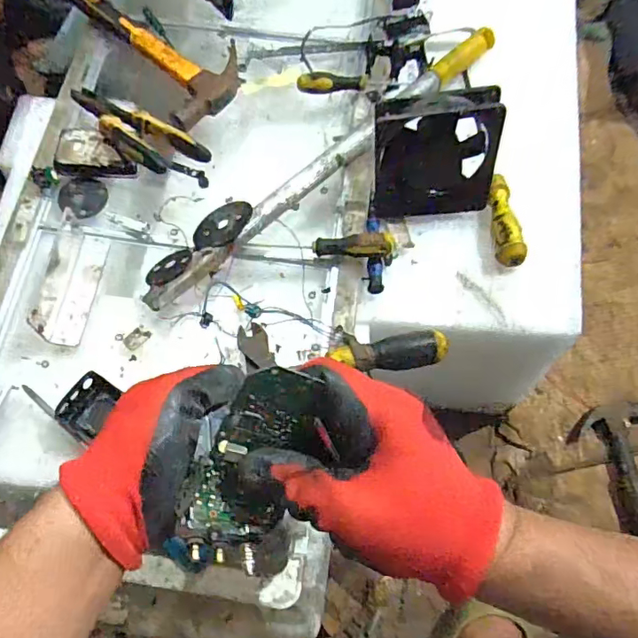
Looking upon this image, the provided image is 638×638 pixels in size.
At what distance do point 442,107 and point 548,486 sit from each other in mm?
544

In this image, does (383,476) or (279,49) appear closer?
(383,476)

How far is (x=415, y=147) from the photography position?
1.829ft

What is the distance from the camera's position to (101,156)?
0.58 m

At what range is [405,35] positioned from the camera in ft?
2.39

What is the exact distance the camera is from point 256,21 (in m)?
0.79

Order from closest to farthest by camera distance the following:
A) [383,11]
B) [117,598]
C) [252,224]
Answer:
1. [117,598]
2. [252,224]
3. [383,11]

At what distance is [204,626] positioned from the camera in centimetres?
40.0

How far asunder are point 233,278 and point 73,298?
0.17 m

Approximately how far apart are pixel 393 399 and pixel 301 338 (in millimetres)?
283

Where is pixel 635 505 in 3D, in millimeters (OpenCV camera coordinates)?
(444, 268, 751)

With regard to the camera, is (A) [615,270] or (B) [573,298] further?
(A) [615,270]

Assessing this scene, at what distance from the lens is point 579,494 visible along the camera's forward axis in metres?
0.76

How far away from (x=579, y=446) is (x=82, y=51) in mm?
887

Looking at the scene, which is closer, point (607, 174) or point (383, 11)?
point (383, 11)

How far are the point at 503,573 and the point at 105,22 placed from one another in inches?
30.30

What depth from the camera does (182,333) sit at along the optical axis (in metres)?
0.51

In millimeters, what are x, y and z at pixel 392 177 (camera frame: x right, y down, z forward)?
(74, -147, 574)

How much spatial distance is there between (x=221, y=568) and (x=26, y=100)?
2.060 feet

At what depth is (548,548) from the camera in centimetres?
23.2

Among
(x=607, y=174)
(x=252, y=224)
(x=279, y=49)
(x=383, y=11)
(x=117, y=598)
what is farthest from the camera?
(x=607, y=174)

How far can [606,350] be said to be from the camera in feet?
2.78

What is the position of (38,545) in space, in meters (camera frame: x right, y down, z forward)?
(-0.135, 0.109, 0.221)
